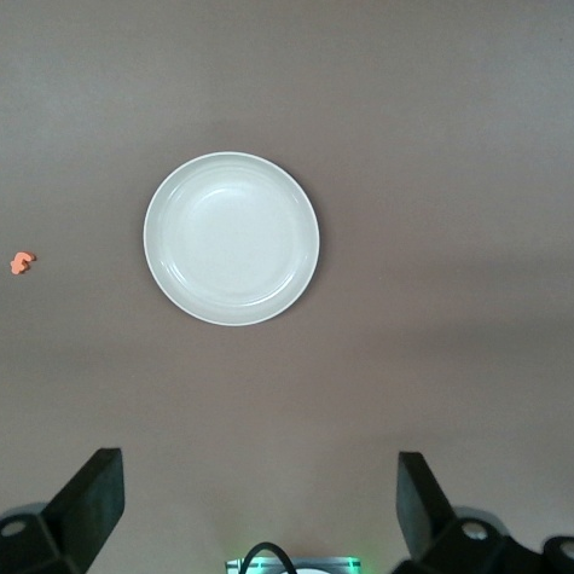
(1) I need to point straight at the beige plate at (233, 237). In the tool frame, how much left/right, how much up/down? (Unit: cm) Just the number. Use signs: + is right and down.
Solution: [-5.7, -7.8]
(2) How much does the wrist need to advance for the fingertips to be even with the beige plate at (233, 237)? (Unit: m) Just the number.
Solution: 0.394
